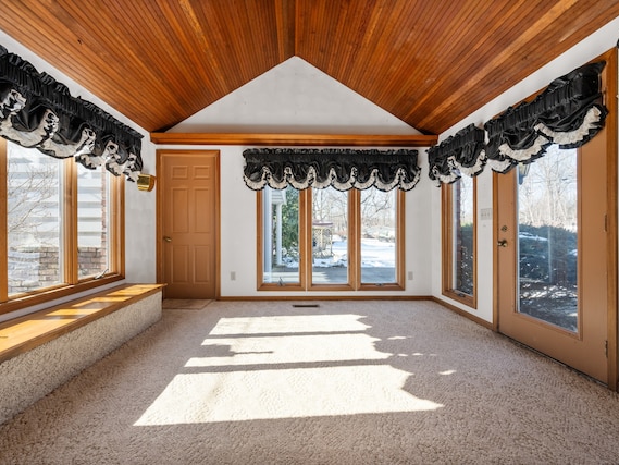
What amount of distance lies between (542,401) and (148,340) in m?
3.18

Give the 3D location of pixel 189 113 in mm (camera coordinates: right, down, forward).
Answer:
(-1764, -1740, 4708)

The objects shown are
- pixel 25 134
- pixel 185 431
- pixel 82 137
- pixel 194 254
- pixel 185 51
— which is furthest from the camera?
pixel 194 254

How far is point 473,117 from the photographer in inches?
153

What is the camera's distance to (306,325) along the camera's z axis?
3.68m

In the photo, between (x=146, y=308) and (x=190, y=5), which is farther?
(x=146, y=308)

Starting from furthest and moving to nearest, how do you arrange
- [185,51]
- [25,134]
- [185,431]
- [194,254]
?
[194,254] → [185,51] → [25,134] → [185,431]

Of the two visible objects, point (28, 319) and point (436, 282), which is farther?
point (436, 282)

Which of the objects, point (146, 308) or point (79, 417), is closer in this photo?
point (79, 417)

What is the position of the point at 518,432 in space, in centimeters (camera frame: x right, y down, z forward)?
(111, 107, 179)

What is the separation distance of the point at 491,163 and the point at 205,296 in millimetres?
4042

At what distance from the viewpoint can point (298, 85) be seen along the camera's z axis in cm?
485

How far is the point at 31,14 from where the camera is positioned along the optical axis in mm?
2168

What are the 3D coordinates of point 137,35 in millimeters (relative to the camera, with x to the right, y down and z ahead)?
(-1527, -1744, 2820)

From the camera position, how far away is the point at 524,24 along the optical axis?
2.49 metres

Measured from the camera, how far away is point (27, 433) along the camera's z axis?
166 cm

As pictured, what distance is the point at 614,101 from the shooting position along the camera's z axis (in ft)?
7.26

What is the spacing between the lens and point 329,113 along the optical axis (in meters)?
4.89

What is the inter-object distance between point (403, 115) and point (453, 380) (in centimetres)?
372

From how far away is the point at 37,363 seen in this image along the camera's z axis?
2.00 m

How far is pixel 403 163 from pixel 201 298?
3.58 m

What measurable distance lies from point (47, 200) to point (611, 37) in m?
4.47

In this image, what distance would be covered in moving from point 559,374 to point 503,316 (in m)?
0.93
